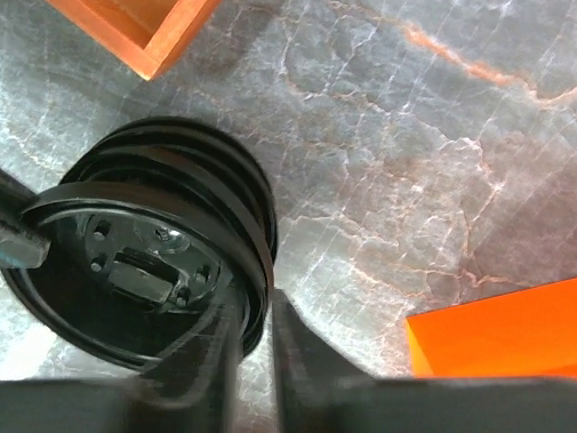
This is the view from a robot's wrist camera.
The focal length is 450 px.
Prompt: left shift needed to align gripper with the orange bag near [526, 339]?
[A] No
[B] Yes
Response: [A] No

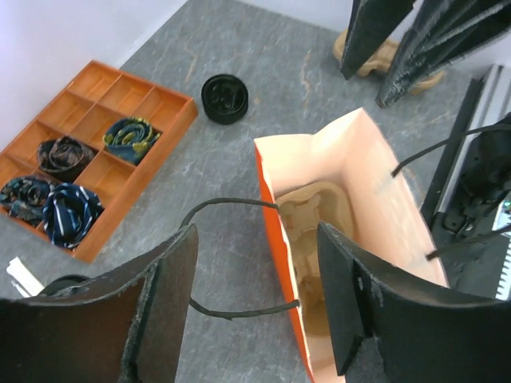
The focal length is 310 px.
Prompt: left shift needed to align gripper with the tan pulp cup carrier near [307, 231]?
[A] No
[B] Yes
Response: [A] No

